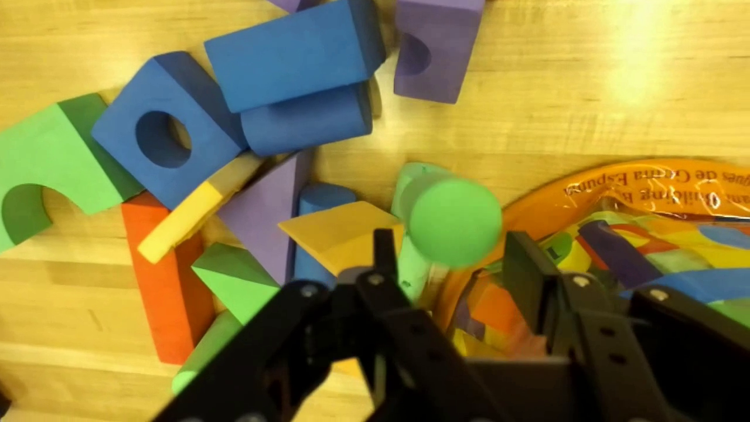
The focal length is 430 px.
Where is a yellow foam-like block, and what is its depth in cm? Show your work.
Position in the image: (214, 191)
Edge pixels: (190, 194), (210, 215)
Apparent size = √((210 − 190)² + (215 − 194)²) = 29 px
Real size ≈ 1.6 cm
Distance = focal length × real size ÷ apparent size = 430 × 1.6 ÷ 29 = 23.7 cm
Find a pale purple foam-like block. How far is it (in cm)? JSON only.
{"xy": [436, 22], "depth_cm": 18.9}
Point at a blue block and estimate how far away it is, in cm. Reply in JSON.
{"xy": [173, 89], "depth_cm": 26.0}
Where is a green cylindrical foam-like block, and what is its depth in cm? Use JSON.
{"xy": [225, 327], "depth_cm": 36.1}
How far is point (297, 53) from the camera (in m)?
0.201
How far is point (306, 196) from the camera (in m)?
0.287
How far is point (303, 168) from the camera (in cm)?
28.6
